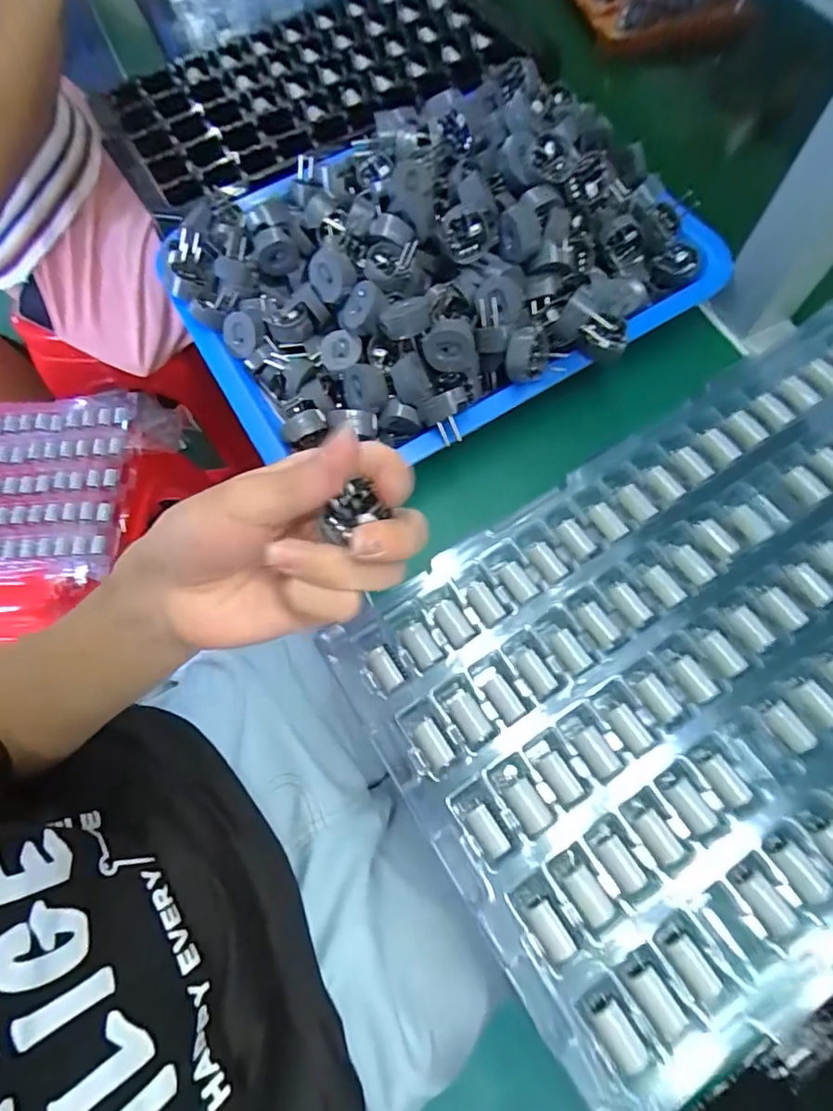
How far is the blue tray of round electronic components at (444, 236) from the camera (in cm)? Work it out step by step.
Opposite edges: (215, 379), (642, 150)
Real size ≈ 32.4 cm
Apparent size = √((642 - 215)² + (379 - 150)²) = 485 px
Focal length ≈ 520 px
Distance from the camera = focal length × real size / apparent size = 520 × 32.4 / 485 = 34.7 cm
